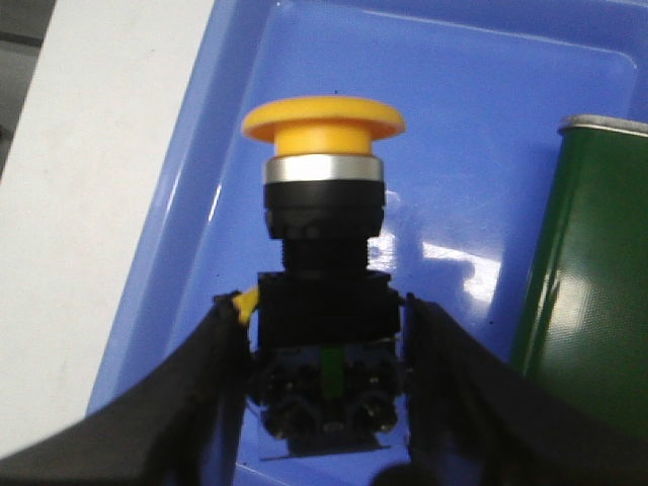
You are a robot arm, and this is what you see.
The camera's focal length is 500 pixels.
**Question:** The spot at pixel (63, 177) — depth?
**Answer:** 0.332m.

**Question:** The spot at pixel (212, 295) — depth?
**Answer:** 0.303m.

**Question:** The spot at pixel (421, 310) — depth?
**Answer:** 0.113m.

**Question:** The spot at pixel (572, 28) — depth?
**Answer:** 0.270m.

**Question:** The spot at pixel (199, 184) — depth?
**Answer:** 0.296m.

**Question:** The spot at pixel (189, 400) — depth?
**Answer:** 0.074m.

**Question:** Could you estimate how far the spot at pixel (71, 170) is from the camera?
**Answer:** 0.332m.

